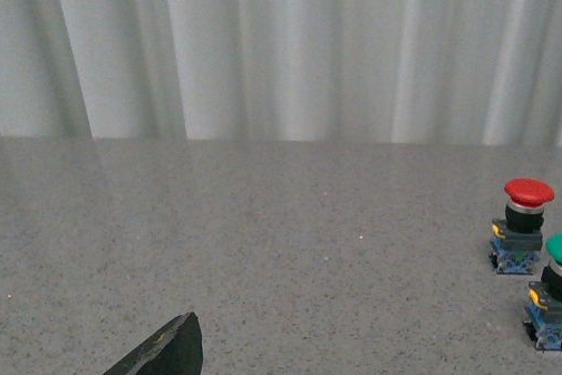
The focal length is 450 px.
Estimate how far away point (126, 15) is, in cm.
61.5
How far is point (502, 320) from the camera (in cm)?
33.0
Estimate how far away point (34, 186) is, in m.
0.522
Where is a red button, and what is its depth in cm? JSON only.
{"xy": [527, 192], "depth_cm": 35.2}
